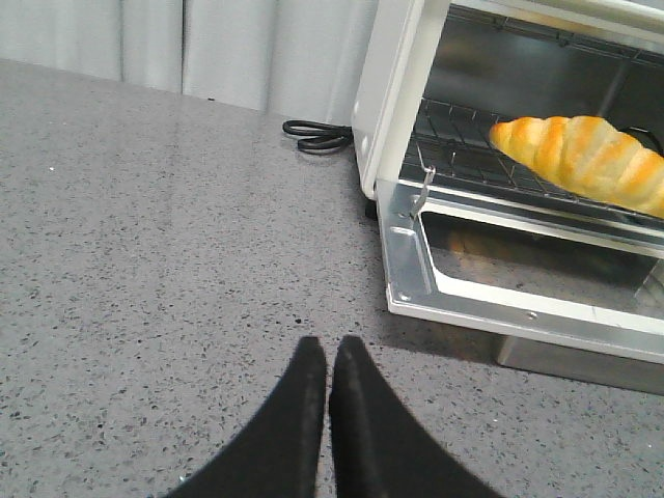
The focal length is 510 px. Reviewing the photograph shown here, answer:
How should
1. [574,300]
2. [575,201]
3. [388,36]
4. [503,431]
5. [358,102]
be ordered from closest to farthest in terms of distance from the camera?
[503,431] → [574,300] → [388,36] → [575,201] → [358,102]

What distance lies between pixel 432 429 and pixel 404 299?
67 millimetres

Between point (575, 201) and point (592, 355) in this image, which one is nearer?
point (592, 355)

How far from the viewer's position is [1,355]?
24.0cm

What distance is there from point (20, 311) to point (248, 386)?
12.5 cm

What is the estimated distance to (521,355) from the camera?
0.301 meters

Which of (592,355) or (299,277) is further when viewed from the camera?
(299,277)

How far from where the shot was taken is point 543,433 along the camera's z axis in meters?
0.268

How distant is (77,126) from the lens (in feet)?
1.631

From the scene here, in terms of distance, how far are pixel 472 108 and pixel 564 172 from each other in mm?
240

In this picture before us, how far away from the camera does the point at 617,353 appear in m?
0.285

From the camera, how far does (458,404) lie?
27.3 cm

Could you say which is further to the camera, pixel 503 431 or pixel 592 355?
pixel 592 355

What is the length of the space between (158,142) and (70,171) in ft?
0.348

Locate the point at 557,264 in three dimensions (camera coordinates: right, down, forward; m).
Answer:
(0.193, 0.031, 0.442)

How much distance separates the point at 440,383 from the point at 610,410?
0.330 feet

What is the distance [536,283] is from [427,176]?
0.429ft

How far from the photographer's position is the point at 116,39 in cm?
62.7

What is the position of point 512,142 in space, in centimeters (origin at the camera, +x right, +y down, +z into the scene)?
(14.4, -6.9, 41.3)

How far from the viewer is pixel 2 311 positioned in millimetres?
264

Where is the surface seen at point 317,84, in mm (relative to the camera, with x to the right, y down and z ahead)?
(-19, -186, 662)

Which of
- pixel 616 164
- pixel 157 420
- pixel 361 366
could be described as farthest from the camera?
pixel 616 164

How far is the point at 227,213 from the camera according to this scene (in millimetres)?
406
